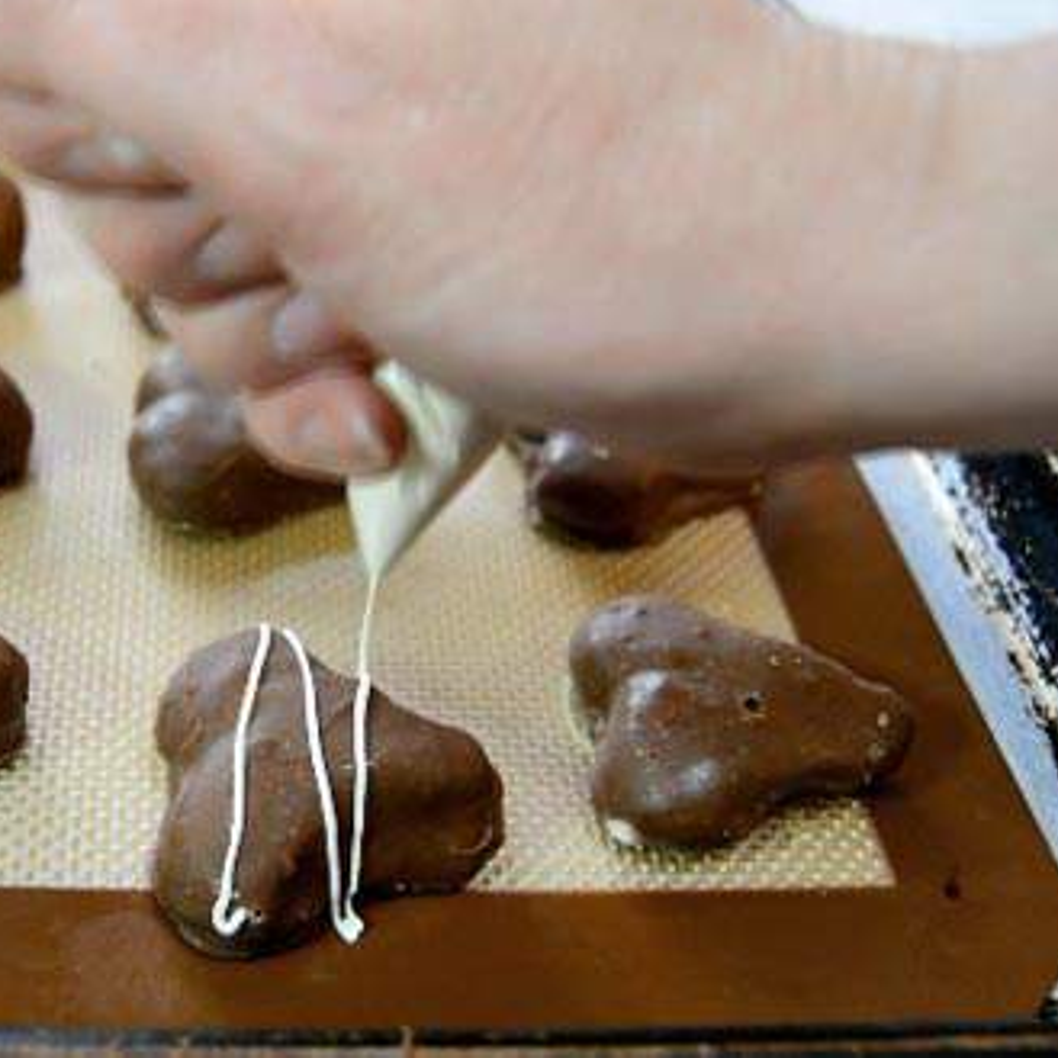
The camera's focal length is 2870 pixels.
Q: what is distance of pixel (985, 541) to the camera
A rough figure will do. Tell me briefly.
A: 42 cm or so.
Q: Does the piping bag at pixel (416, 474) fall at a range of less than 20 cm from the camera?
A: nope
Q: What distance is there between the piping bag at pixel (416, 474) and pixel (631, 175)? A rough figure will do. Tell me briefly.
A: I get 7 cm.
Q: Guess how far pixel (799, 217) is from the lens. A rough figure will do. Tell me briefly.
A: About 26 cm from the camera.
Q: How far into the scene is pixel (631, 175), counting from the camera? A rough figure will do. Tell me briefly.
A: Roughly 26 cm.
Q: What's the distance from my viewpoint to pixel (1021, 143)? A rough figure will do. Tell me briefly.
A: Close to 26 cm.
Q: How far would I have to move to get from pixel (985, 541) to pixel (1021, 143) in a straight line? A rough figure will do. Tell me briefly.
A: Estimated: 17 cm.
